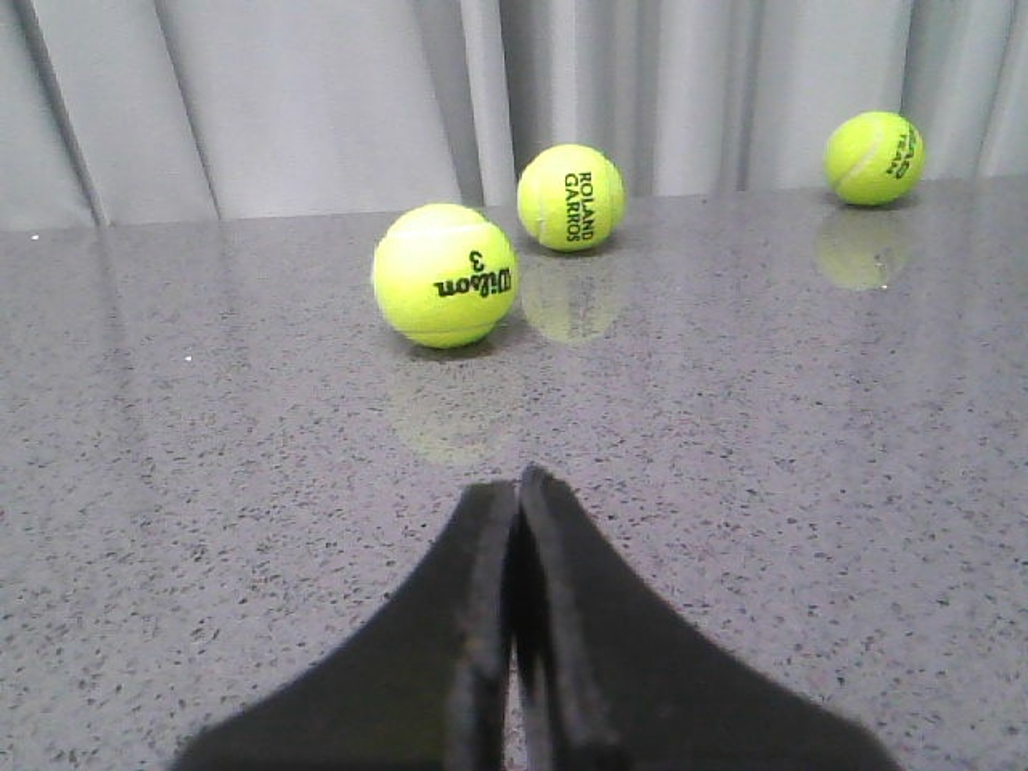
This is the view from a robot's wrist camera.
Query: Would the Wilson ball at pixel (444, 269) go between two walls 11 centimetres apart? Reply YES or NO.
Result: YES
